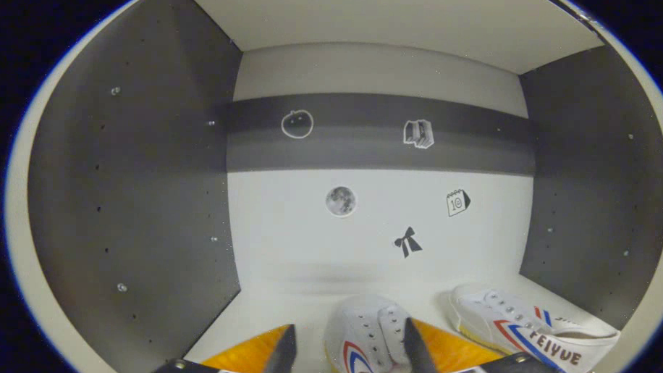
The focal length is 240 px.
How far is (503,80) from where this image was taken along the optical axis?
0.302 metres

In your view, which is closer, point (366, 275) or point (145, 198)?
point (145, 198)

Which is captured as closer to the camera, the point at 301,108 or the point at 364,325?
the point at 364,325

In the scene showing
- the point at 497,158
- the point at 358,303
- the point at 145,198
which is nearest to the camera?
the point at 145,198

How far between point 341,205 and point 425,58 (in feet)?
1.025

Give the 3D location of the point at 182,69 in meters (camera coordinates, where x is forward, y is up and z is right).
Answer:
(0.178, 0.146, -0.159)

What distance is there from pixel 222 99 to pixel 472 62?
421 millimetres

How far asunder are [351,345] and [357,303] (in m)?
0.087

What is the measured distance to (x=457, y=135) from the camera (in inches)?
12.39

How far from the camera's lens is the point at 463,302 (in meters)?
0.207

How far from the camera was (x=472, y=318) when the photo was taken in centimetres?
17.6

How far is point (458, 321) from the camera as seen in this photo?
0.194 metres

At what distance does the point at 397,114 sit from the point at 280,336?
13.05 inches

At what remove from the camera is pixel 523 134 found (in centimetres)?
30.5

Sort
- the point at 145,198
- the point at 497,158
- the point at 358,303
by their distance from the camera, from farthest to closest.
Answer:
the point at 497,158, the point at 358,303, the point at 145,198

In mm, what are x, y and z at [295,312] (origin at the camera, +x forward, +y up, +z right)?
(278, -199, -53)

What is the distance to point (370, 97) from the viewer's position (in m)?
0.317

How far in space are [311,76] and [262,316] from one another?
40.3 cm

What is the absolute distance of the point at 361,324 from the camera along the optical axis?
0.190 metres

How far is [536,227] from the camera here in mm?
287

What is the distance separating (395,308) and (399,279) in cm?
12.1

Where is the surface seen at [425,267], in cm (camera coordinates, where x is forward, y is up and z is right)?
(32.9, -14.6, 15.1)

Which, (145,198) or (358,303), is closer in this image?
(145,198)
